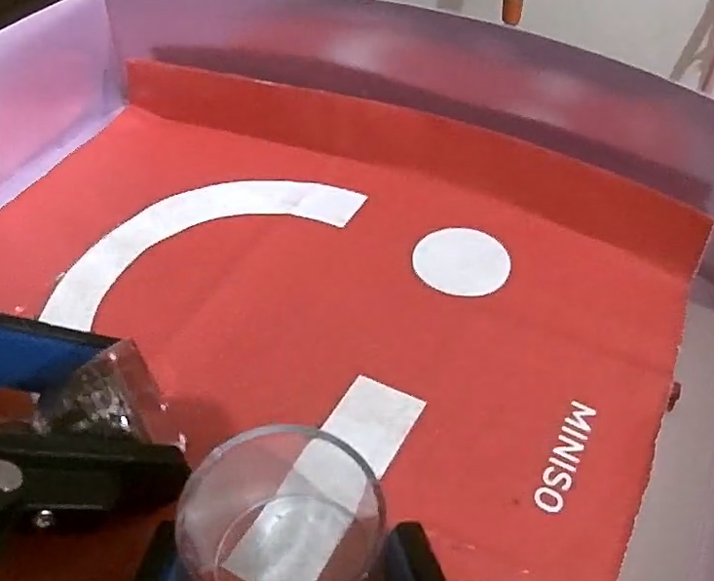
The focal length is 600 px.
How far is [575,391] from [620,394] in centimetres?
1.4

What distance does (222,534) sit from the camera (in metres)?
0.096

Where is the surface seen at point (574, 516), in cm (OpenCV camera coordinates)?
(5.5, 5.3, 13.2)

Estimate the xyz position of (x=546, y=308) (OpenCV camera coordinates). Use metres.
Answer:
(0.060, 0.004, 0.181)

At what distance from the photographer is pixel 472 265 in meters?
0.195

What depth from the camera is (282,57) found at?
0.230 metres

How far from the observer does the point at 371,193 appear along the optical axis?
22.1 centimetres

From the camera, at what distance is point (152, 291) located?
18.6 centimetres

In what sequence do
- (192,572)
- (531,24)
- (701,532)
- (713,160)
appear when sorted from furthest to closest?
(531,24) > (713,160) > (701,532) > (192,572)

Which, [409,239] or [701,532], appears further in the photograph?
[409,239]

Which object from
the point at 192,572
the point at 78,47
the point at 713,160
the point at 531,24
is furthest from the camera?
the point at 531,24

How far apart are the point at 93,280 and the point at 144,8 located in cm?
13.8

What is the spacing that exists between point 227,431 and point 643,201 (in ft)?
0.498

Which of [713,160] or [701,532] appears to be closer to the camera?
[701,532]

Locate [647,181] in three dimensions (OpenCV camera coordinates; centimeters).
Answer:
(10.2, -4.1, 19.0)

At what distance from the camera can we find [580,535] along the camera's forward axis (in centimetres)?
12.9

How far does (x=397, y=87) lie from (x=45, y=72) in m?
0.156

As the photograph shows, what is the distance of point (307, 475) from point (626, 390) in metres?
0.104

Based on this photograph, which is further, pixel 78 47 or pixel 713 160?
pixel 78 47

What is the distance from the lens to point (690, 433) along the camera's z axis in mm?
154

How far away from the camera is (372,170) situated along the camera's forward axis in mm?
228

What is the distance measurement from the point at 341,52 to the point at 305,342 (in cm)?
11.7

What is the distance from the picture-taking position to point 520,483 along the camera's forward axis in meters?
0.140
